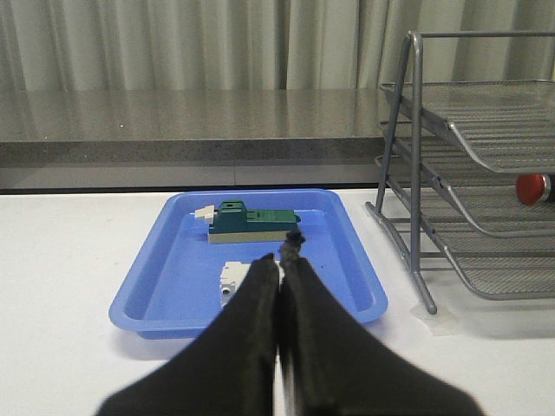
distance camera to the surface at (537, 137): 45.5 cm
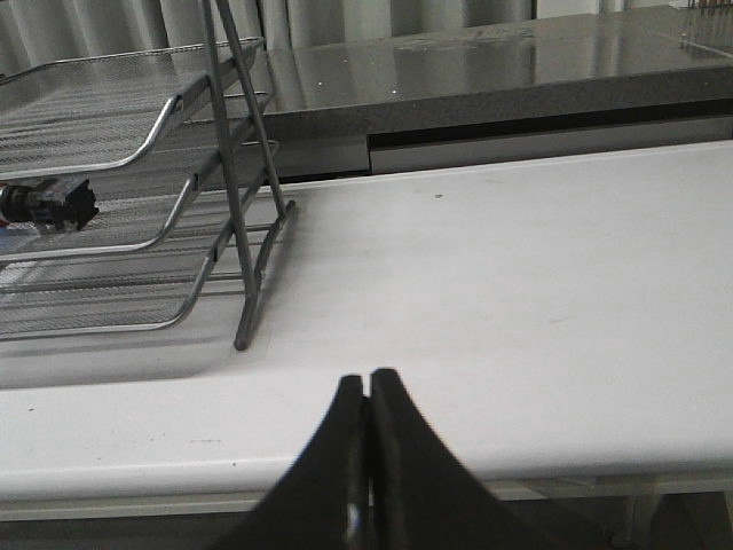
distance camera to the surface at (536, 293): 46.4 cm
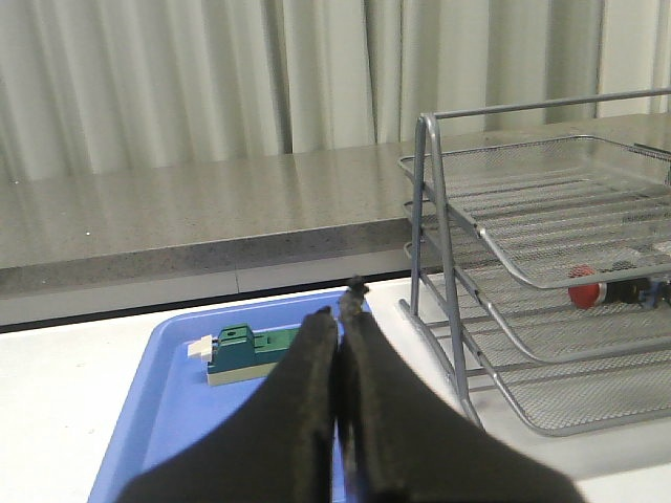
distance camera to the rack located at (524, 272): 37.5 cm
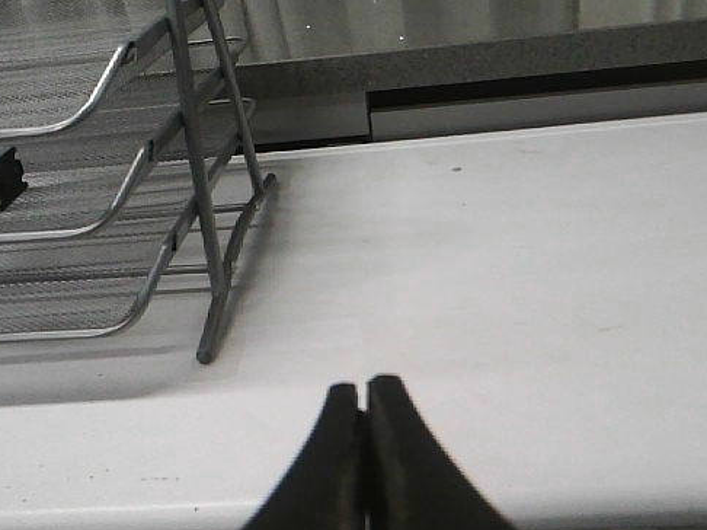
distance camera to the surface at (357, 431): 9.4 cm
